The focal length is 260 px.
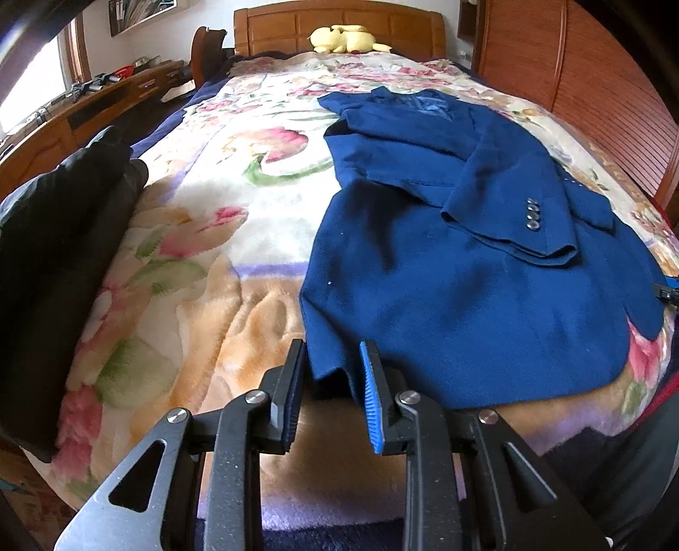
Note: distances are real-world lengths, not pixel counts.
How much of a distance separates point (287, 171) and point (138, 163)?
0.696 feet

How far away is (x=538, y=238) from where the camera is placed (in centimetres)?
17.4

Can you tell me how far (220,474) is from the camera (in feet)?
0.147

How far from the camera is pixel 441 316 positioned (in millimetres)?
139

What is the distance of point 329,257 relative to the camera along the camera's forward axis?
15.7cm

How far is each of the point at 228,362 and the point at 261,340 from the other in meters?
0.022

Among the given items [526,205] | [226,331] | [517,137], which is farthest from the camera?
[517,137]

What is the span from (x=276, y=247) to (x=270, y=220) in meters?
0.037

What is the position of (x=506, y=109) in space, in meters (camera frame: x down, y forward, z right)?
(-0.586, 0.578, 0.580)

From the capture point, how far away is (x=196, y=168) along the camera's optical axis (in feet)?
0.971

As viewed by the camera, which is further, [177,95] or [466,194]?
[177,95]

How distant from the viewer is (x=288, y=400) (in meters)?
0.078

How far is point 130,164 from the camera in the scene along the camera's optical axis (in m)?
0.225

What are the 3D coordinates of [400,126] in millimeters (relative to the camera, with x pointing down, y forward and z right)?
(-213, 297, 92)

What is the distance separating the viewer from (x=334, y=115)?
402mm

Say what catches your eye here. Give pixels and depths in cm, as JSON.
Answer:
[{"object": "floral blanket", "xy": [203, 237], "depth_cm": 20.1}, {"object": "blue jacket", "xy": [467, 271], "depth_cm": 15.8}]

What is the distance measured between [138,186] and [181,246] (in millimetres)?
162

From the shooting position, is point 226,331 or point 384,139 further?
point 384,139
